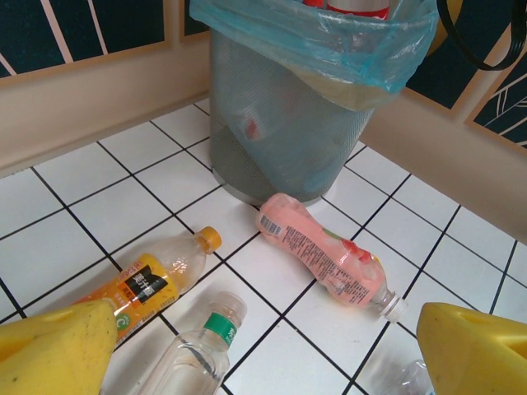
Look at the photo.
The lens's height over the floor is 36.8 centimeters.
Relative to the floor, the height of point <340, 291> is 3.8 centimeters.
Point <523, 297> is 0.0 centimeters above the floor.
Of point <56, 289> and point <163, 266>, point <56, 289> is lower.
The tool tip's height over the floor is 27.7 centimeters.
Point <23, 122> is 4.4 centimeters above the floor.
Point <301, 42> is 25.9 centimeters above the floor.
